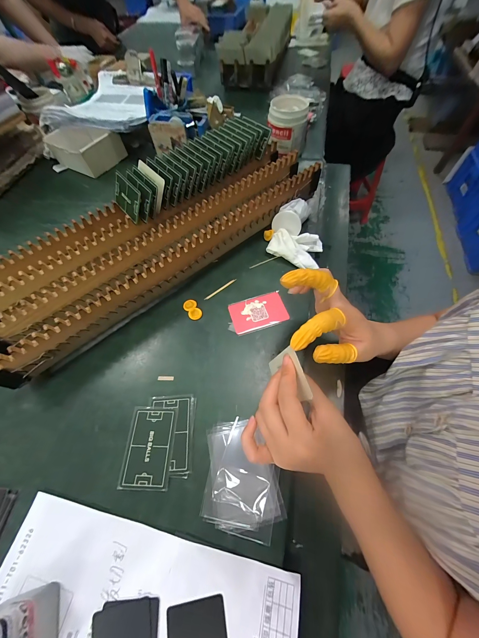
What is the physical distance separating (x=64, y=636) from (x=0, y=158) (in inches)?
31.73

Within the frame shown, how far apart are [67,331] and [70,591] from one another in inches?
10.58

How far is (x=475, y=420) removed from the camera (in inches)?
7.57

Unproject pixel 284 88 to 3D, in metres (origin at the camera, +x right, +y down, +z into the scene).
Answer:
(0.144, -0.741, 0.745)

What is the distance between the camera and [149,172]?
1.224ft

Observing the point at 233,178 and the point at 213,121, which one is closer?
the point at 233,178

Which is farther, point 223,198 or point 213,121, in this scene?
point 213,121

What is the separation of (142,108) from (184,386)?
71.1cm

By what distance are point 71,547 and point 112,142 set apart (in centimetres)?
72.3

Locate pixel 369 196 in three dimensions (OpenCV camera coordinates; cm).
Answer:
(81.1, -76.8, 144.6)

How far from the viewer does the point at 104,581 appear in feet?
0.76

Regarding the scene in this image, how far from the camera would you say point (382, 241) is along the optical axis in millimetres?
1472

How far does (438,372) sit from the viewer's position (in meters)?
0.25

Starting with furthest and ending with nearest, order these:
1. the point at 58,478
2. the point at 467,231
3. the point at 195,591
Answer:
the point at 467,231 → the point at 58,478 → the point at 195,591

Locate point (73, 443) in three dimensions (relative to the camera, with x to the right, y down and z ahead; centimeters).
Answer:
(-20.6, 15.5, 28.8)

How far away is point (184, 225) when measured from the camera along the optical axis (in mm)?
378

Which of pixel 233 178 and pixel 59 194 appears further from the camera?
pixel 59 194

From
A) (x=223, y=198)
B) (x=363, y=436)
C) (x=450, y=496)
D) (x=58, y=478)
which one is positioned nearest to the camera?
(x=450, y=496)

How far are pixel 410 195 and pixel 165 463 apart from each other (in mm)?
2217

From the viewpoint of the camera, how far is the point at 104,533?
24.7 centimetres

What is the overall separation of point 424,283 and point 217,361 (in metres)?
1.46

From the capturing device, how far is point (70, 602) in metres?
0.23

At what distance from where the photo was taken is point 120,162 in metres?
0.56
